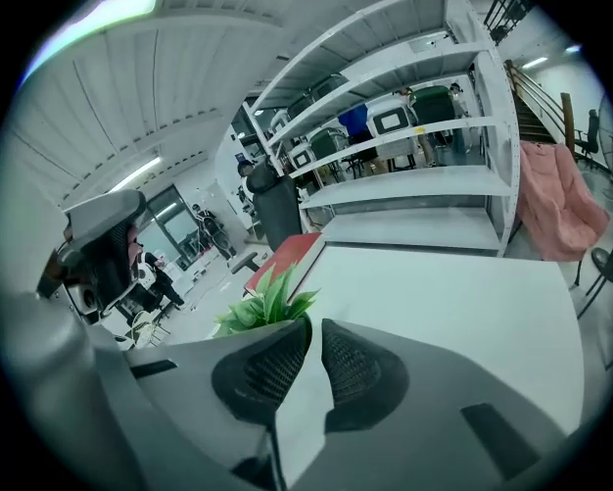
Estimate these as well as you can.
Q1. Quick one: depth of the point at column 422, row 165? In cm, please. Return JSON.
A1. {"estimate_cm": 211}

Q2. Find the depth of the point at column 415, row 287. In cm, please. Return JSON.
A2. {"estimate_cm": 24}

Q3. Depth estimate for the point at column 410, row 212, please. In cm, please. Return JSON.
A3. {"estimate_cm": 145}

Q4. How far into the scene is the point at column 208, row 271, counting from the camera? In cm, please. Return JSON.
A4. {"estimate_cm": 346}

